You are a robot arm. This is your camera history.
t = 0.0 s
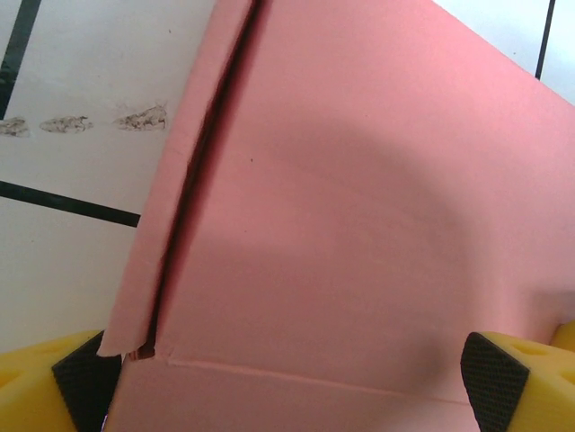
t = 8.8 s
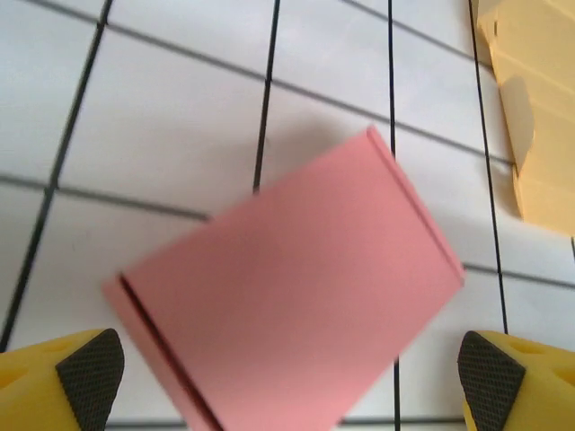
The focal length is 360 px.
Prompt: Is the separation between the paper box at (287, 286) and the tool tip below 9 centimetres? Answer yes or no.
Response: Yes.

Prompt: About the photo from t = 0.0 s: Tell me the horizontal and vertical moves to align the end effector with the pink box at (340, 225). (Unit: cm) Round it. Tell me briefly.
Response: 1 centimetre right and 3 centimetres up, roughly.

